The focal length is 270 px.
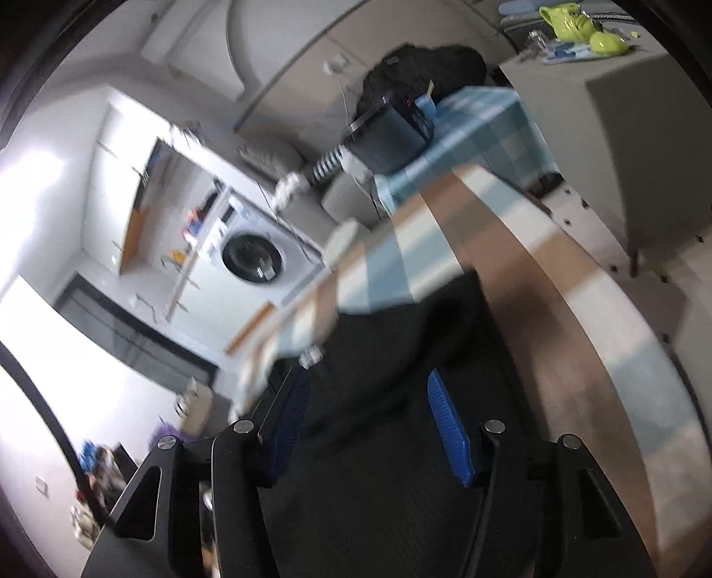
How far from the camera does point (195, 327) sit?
273.1cm

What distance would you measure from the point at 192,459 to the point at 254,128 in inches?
110.68

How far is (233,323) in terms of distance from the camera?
2.765 meters

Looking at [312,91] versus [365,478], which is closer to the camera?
[365,478]

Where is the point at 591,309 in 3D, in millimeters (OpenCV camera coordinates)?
(171, 2, 157)

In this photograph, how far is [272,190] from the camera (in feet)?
6.753

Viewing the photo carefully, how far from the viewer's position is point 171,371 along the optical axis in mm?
2363

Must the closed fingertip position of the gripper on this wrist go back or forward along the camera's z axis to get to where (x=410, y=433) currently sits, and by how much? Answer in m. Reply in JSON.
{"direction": "forward", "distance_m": 0.086}

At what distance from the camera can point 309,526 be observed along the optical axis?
21.3 centimetres

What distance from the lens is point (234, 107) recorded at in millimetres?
1846

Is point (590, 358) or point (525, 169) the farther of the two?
point (525, 169)

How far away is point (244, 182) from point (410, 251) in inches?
82.64

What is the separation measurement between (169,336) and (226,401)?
1.596 m

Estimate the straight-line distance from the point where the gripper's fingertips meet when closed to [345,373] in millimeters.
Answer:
192

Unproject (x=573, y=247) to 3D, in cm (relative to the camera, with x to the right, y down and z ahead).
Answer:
(18.6, -5.2, 19.1)

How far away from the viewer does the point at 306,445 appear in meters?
0.299

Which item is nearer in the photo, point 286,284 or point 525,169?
point 525,169

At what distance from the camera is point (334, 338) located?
1.286ft

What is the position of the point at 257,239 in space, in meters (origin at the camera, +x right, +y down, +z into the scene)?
(-0.935, -0.566, 2.143)

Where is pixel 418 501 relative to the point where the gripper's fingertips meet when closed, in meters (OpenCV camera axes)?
(0.037, 0.112, 0.037)

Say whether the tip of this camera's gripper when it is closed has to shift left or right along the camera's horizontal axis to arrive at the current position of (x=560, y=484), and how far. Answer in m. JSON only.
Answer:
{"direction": "right", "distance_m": 0.052}

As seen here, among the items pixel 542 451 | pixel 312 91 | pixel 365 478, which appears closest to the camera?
pixel 542 451

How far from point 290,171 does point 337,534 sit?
239.7cm

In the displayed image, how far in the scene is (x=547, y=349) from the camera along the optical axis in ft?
0.572

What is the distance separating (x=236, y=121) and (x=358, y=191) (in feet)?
5.071

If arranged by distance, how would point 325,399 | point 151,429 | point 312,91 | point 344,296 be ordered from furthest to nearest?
point 312,91 → point 151,429 → point 344,296 → point 325,399

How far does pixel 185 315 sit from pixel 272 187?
176.0cm
